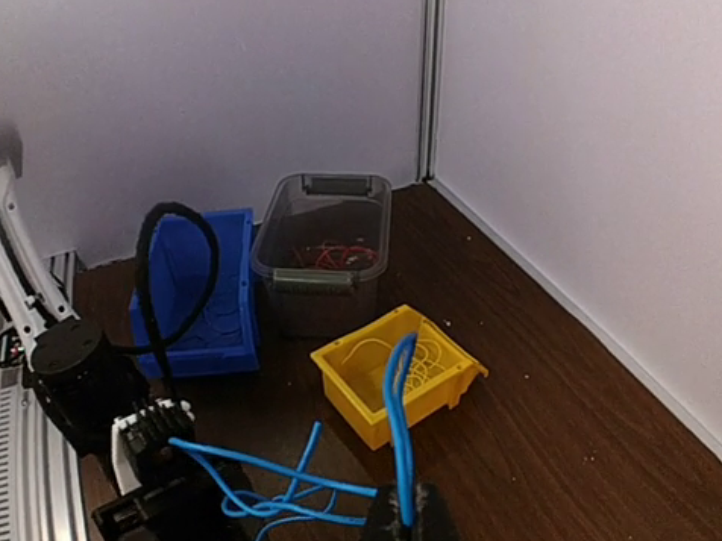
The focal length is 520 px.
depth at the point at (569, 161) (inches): 26.9
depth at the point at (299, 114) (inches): 35.4
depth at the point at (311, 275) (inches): 23.4
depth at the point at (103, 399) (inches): 11.7
